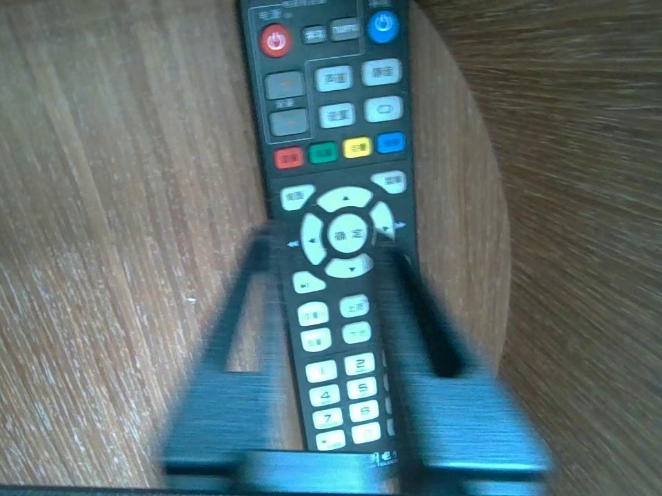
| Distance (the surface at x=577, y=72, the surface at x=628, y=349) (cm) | 8.4 |
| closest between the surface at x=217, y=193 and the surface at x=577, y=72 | surface at x=577, y=72 |
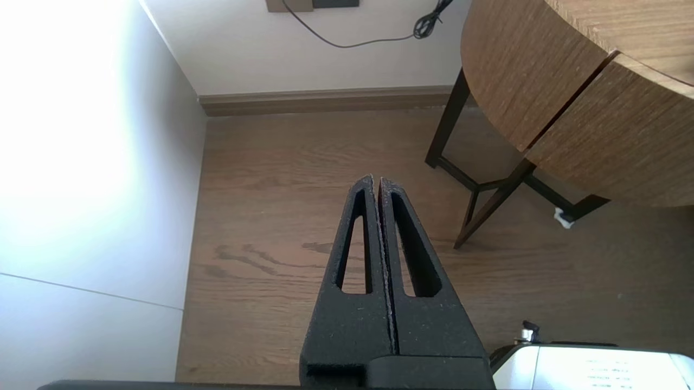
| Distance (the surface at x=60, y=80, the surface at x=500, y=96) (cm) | 57.2 |
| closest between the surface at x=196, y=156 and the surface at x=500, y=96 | surface at x=500, y=96 |
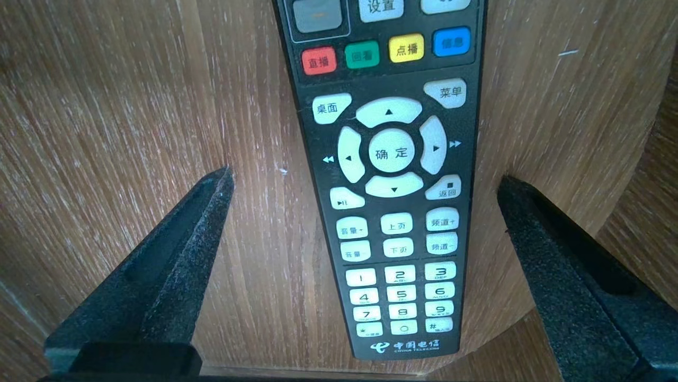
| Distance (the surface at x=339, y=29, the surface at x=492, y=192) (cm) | 8.6 |
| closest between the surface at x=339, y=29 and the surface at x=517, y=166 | surface at x=339, y=29 |
